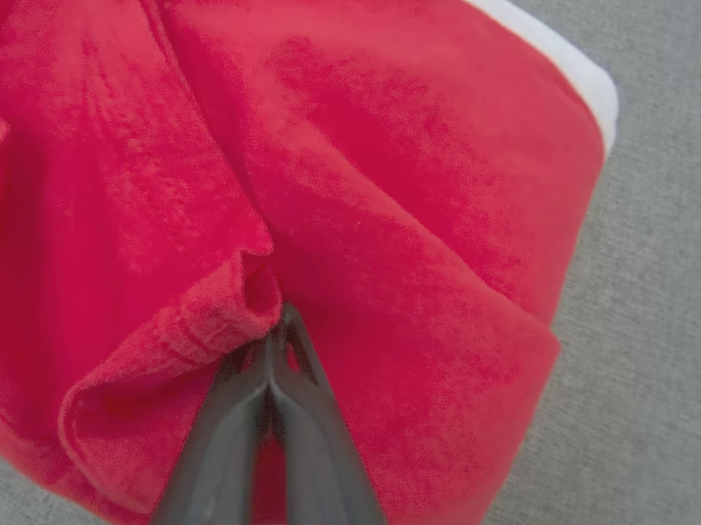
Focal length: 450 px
How far from the camera would you say the spot at pixel (527, 475) is?
Options: 122 mm | 44 mm | 62 mm | 87 mm
Answer:
122 mm
Need the camera-distance difference: the spot at pixel (668, 111) minus the spot at pixel (691, 507).
Options: 18 mm | 38 mm
Answer:
38 mm
Which one is more in the foreground, the spot at pixel (587, 10) or the spot at pixel (646, 247)?
Options: the spot at pixel (646, 247) | the spot at pixel (587, 10)
Answer:
the spot at pixel (646, 247)
Can you measure the spot at pixel (587, 10) to the spot at pixel (646, 247)?
Options: 95 mm | 46 mm
Answer:
95 mm
How far is the spot at pixel (599, 361) from me, looking through this camera?
Options: 133 mm | 62 mm | 609 mm | 284 mm
Answer:
133 mm
Checking: how far is the spot at pixel (573, 497) from my camera right now?
Options: 123 mm | 224 mm | 67 mm | 37 mm
Answer:
123 mm
